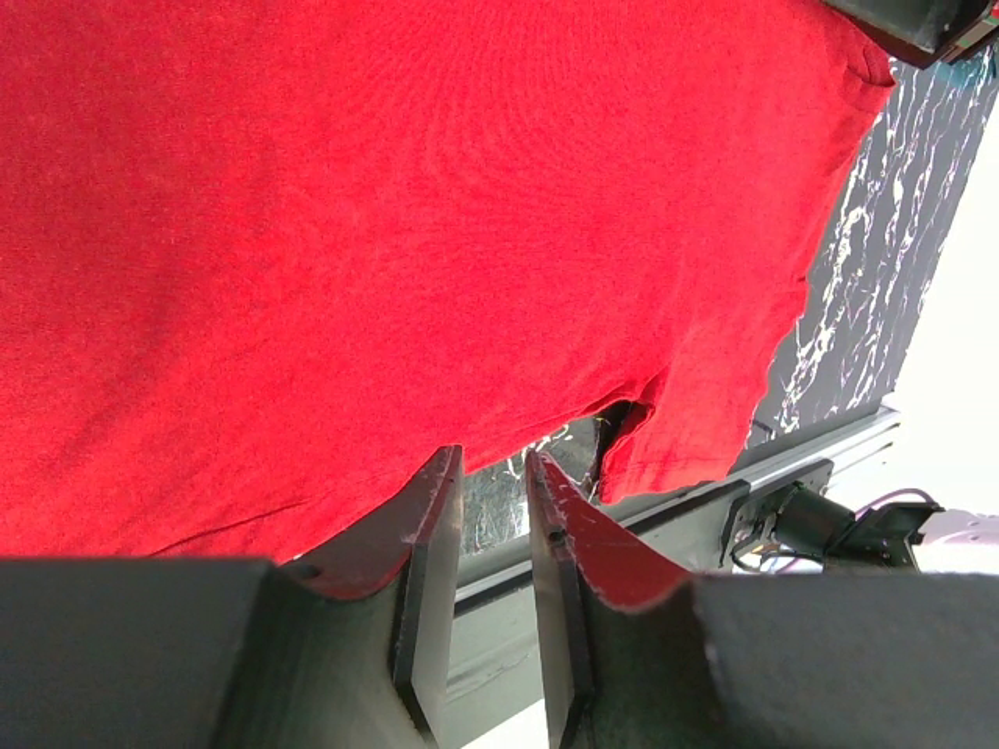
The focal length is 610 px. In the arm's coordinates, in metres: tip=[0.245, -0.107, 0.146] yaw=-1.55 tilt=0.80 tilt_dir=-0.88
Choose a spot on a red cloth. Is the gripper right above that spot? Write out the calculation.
Red cloth: pixel (320, 242)
Going straight down, the gripper lands at: (289, 323)
Error right in the picture ≈ 0.016 m
Error up in the picture ≈ 0.031 m
Picture right, in the arm's axes = (cos(yaw), sin(yaw)) = (cos(-1.55), sin(-1.55)) = (0.021, -1.000)
Picture up, in the arm's axes = (-sin(yaw), cos(yaw)) = (1.000, 0.021)
Move = error right × picture right + error up × picture up = 0.016 × (0.021, -1.000) + 0.031 × (1.000, 0.021) = (0.031, -0.015) m
New position = tip + move = (0.245, -0.107) + (0.031, -0.015) = (0.276, -0.122) m
Length of the move = √(0.031² + (-0.015)²) = 0.034 m
Lined up (within 0.02 m)? 0.034 ≥ 0.02, so no
